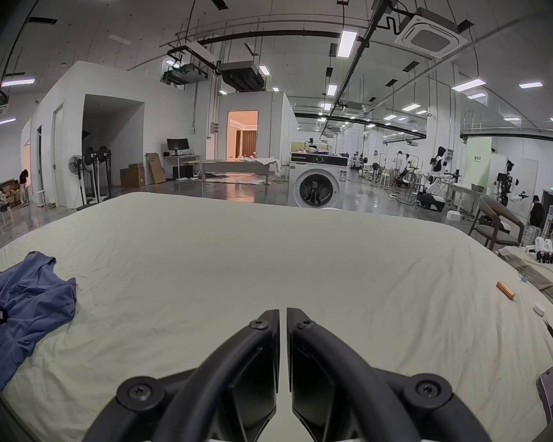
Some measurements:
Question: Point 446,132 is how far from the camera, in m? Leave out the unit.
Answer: 4.587

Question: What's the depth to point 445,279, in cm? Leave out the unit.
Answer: 36.7

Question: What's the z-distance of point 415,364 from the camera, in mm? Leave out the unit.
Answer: 183

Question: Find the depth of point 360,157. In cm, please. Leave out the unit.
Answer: 714.2

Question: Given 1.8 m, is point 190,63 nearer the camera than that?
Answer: no

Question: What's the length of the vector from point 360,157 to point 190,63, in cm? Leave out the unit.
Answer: 690.9

